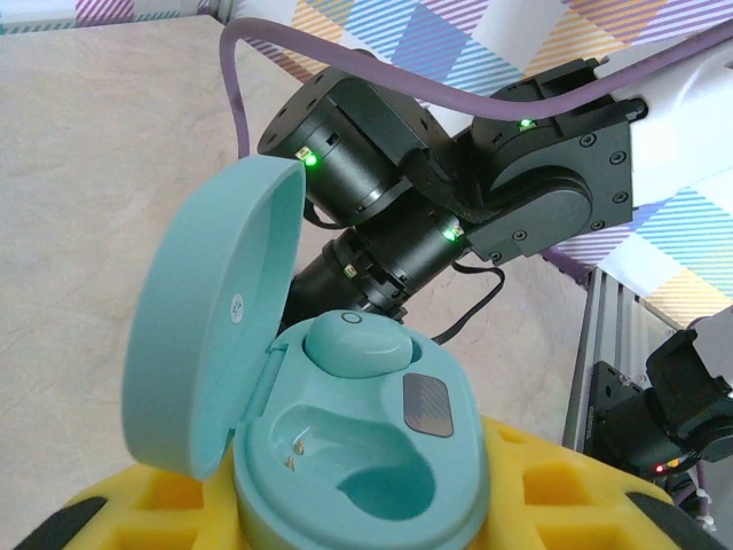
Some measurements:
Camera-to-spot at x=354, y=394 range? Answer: about 8 centimeters
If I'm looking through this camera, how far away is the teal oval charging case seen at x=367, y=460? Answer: about 7 centimeters
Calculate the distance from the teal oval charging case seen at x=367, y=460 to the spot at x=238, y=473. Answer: about 2 centimeters
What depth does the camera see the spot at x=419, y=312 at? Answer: about 46 centimeters
